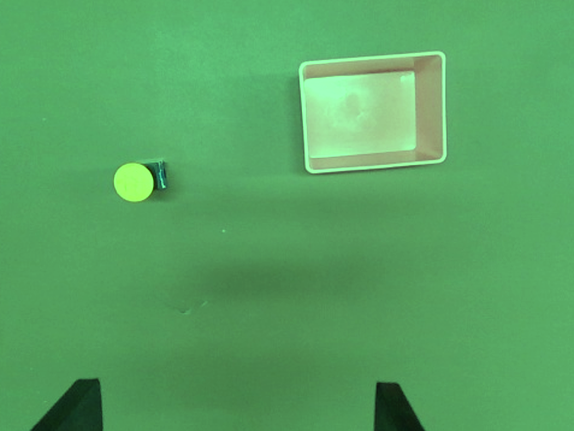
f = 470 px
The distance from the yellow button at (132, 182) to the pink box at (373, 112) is 27.6 centimeters.
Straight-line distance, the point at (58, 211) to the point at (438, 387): 52.5 centimeters.
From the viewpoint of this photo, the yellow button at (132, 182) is 46.1 centimeters away.
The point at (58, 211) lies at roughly 53.9 centimeters from the camera.
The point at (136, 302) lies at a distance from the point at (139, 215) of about 10.9 centimeters.
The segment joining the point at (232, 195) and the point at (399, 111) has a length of 21.5 centimeters.
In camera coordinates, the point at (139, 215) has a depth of 54.5 centimeters.
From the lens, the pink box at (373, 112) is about 53.5 centimeters away.
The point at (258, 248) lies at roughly 56.0 centimeters from the camera.
